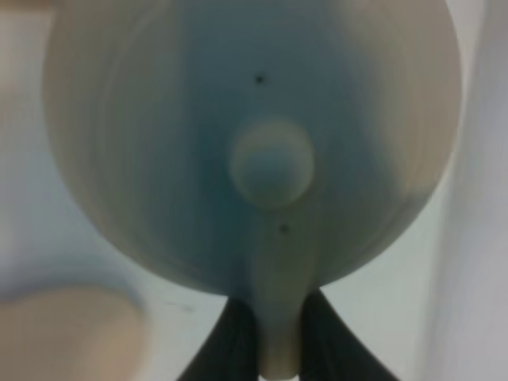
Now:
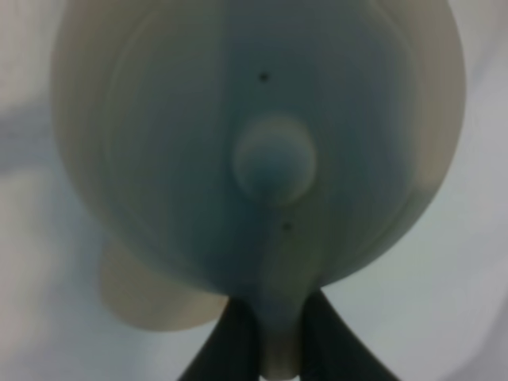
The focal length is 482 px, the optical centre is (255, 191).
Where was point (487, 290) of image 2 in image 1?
[386, 324]
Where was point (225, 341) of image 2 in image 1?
on the gripper
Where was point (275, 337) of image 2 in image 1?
moved
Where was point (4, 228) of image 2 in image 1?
out of view
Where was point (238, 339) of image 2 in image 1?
on the gripper
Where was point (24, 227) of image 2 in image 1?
out of view
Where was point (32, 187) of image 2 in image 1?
out of view
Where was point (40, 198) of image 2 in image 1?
out of view
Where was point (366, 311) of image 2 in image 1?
hidden
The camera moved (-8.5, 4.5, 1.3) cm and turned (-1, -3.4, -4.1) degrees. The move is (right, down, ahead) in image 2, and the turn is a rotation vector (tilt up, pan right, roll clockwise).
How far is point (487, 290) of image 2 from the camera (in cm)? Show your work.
Match in image 1: (386, 324)
Lens distortion: small
Corrected for the turn = (386, 324) rotated by (1, 3.4, 4.1) degrees = (407, 327)
Shift in x = 407 - 487 = -80 px
Pixels from centre = 407 - 255 = 152 px
Depth = (focal length × move right - pixels from centre × move ahead) / shift = (482 × (-8.5) - 152 × 1.3) / (-80) = (-4097 - 197.6) / (-80) = -4294.6 / (-80) = 53.7 cm
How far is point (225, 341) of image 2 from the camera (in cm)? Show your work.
Match in image 1: it moves with the camera, so can't triangulate
Estimated depth ≈ 9.2 cm
